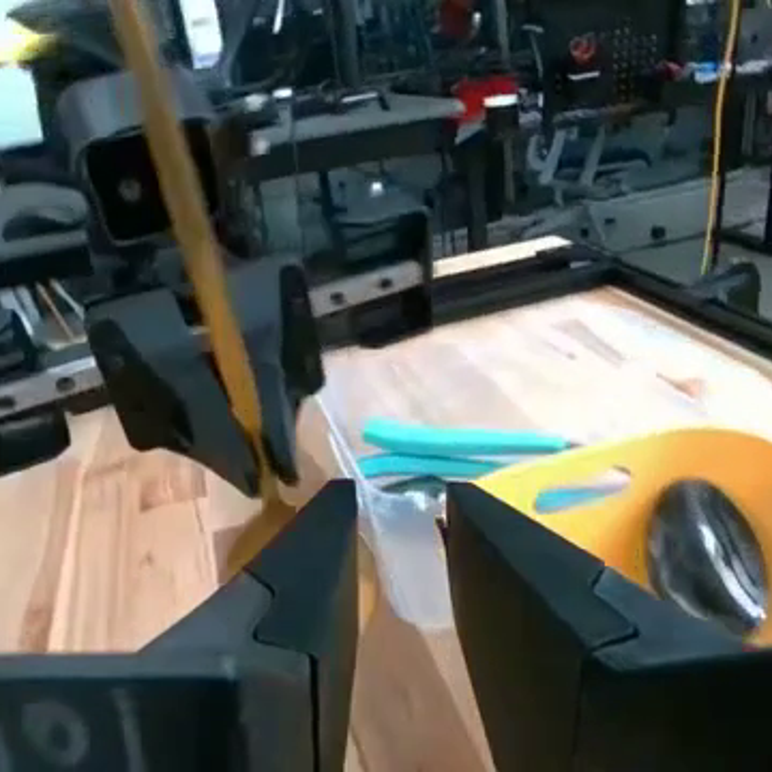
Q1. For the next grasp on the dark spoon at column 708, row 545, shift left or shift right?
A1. Right

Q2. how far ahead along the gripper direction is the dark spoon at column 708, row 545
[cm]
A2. Around 13.7 cm

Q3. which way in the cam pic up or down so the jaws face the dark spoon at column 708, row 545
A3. Down

